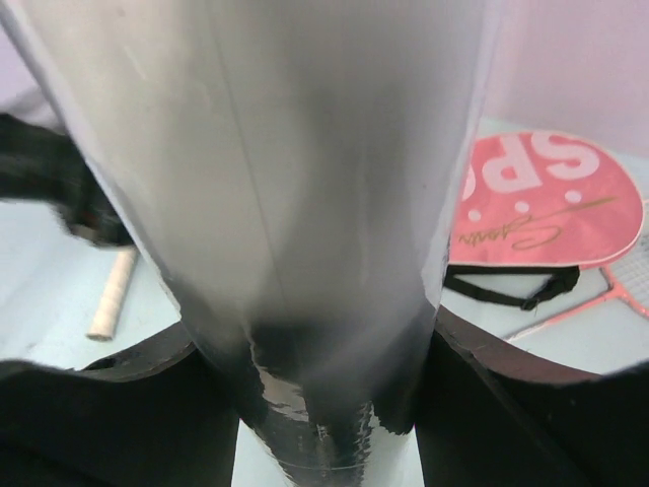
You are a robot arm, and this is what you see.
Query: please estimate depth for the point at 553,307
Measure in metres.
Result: ~0.490 m
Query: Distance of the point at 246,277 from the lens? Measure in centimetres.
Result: ~6.2 cm
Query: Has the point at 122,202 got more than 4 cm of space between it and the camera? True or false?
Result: True
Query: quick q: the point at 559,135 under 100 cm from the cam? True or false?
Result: True
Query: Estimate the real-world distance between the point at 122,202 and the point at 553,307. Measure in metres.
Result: ~0.537 m
